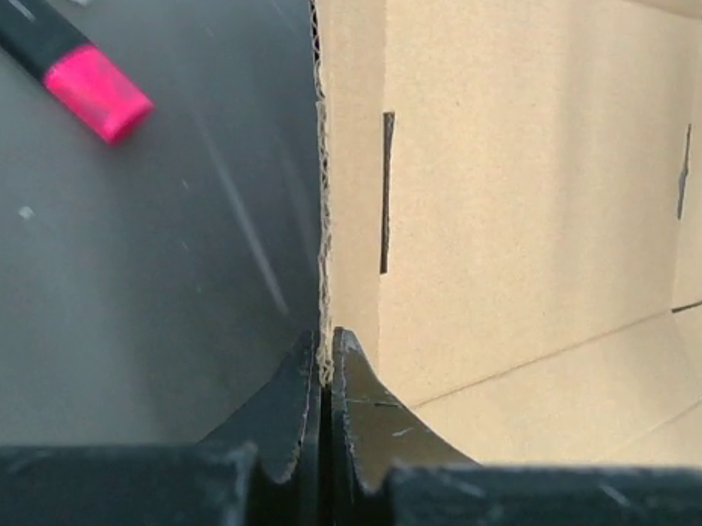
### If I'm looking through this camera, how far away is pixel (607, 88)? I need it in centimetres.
28.9 centimetres

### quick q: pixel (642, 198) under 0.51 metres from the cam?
yes

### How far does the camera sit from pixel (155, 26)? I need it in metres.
0.264 metres

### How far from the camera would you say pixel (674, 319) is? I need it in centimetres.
37.6 centimetres

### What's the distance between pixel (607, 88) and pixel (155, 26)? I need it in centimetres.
21.4 centimetres

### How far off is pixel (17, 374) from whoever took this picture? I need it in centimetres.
19.6 centimetres

